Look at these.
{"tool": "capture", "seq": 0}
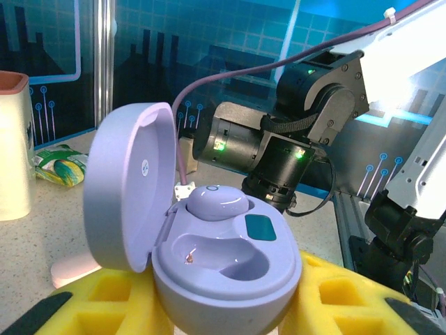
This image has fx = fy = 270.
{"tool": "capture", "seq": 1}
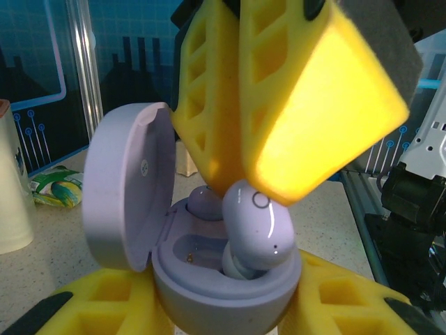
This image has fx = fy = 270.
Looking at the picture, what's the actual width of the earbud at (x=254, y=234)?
1.4 centimeters
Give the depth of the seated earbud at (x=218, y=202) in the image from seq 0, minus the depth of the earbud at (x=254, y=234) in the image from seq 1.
2.4 centimeters
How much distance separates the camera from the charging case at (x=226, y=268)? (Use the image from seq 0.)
6.9 centimeters
